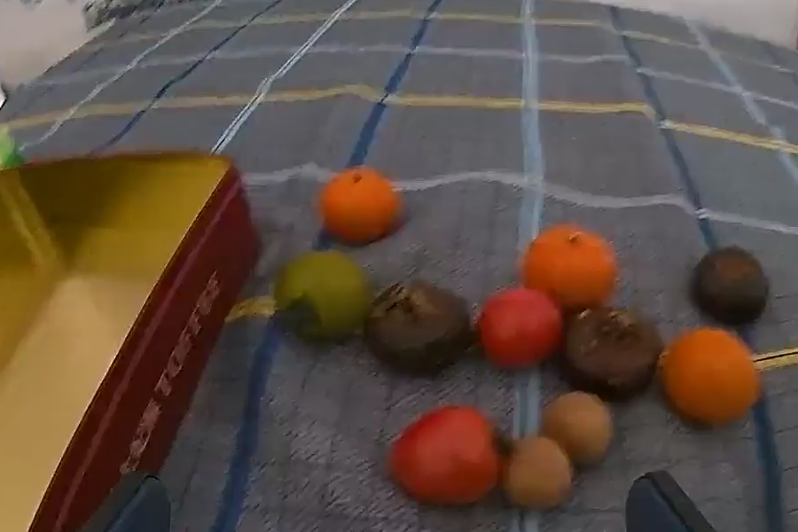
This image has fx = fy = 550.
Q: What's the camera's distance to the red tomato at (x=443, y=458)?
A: Maybe 0.162 metres.
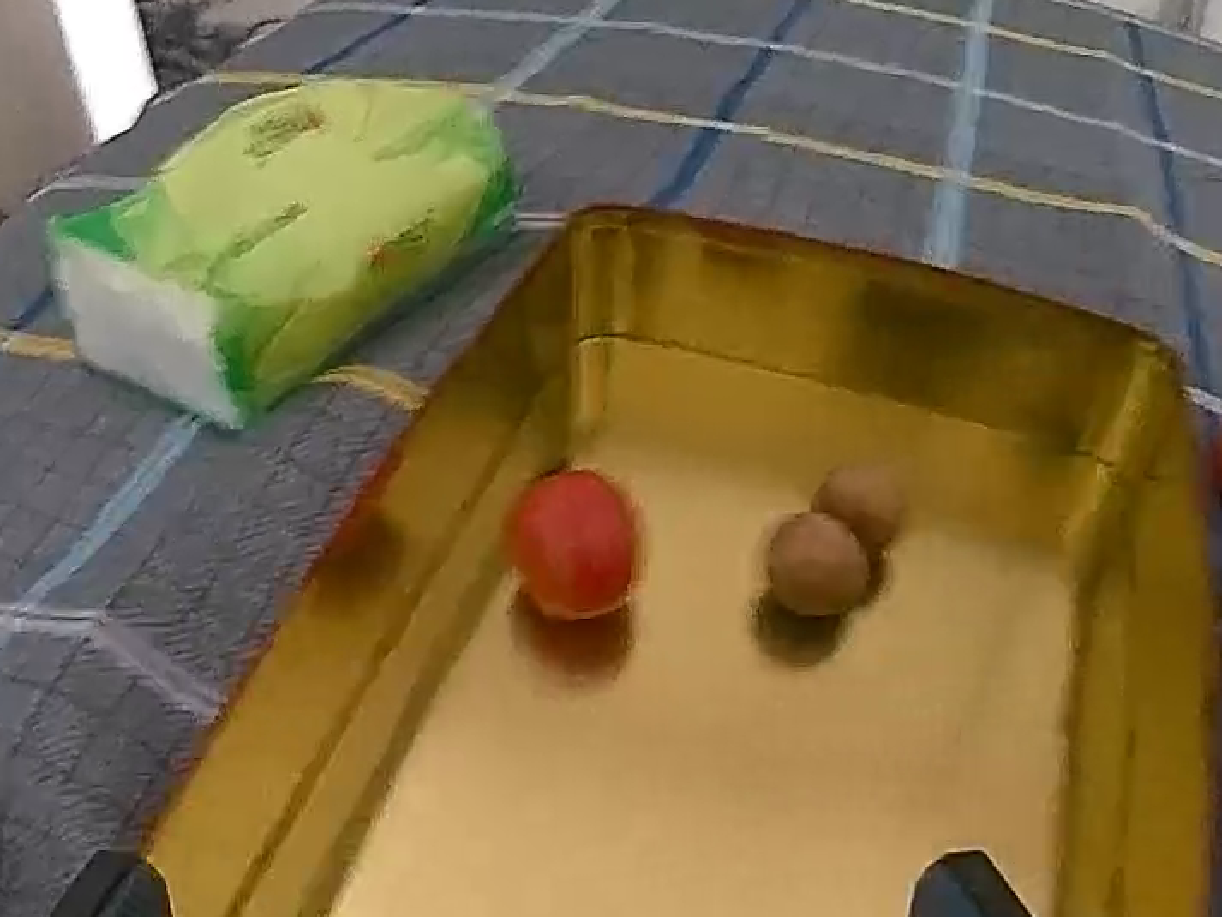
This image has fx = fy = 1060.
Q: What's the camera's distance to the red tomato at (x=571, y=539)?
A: Maybe 0.234 metres.
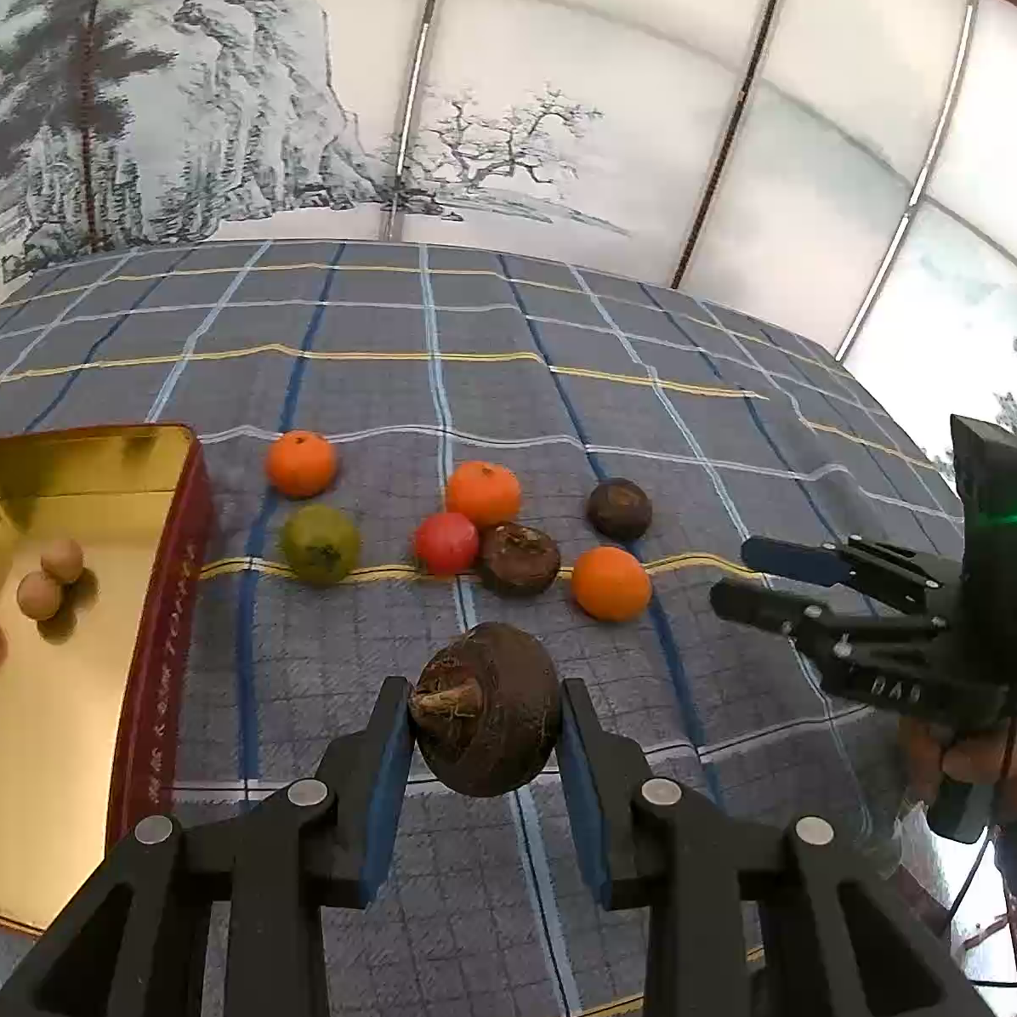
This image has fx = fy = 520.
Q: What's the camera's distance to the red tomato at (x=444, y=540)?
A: Maybe 0.242 metres.
